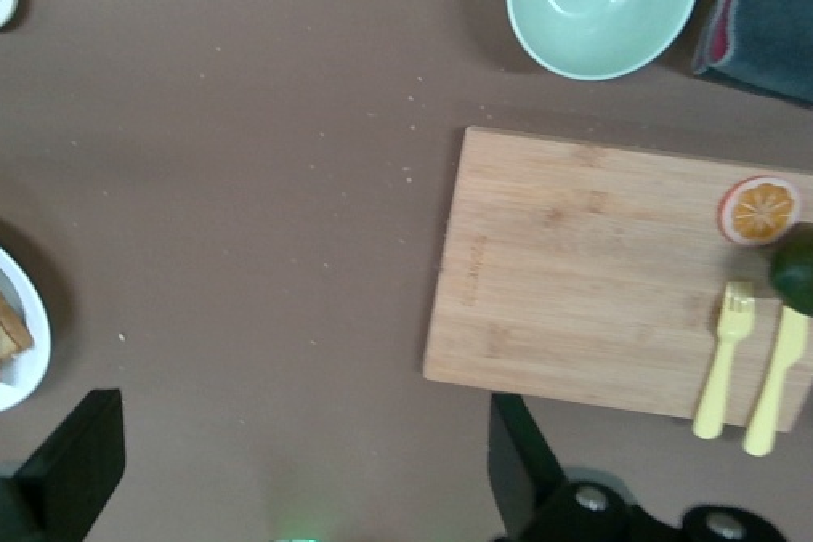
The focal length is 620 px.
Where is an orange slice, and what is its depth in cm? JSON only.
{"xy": [760, 207], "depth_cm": 47.5}
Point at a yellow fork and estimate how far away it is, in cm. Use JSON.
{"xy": [736, 323], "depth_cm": 50.5}
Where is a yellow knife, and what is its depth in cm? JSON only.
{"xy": [789, 347], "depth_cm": 51.6}
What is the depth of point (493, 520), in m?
0.64
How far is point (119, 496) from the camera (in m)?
0.68
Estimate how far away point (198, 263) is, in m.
0.57
